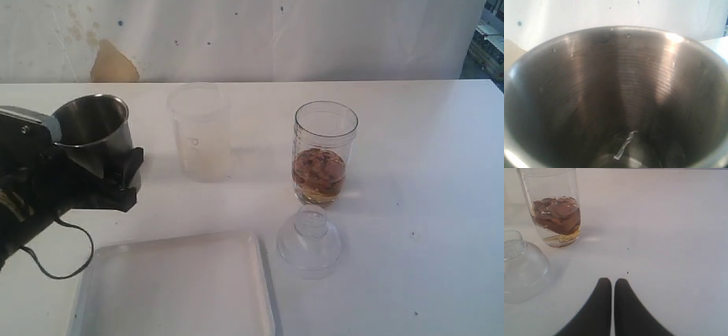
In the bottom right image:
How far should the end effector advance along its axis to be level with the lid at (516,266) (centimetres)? 17.6 cm
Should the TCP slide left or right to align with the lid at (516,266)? left
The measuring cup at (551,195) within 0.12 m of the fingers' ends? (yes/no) no
